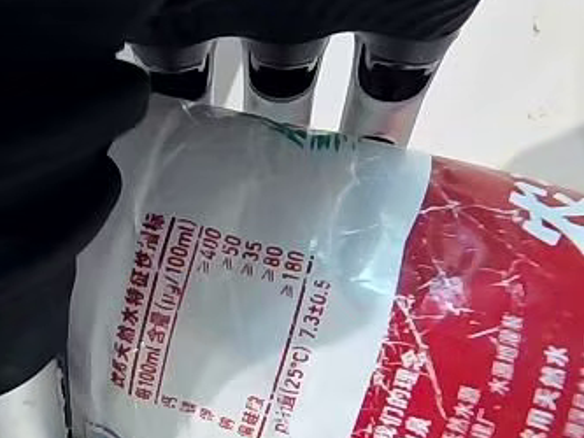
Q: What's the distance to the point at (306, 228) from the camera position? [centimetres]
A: 8.1 centimetres.
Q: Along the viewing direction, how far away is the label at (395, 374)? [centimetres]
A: 7.7 centimetres.
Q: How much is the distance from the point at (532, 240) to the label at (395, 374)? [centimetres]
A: 3.0 centimetres.
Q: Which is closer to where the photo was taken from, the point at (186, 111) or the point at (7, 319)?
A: The point at (7, 319).
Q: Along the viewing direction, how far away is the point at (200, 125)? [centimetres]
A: 9.1 centimetres.
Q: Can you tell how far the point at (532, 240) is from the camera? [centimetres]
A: 8.8 centimetres.
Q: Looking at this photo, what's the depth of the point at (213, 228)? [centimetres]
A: 8.0 centimetres.
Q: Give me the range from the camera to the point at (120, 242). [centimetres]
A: 7.8 centimetres.
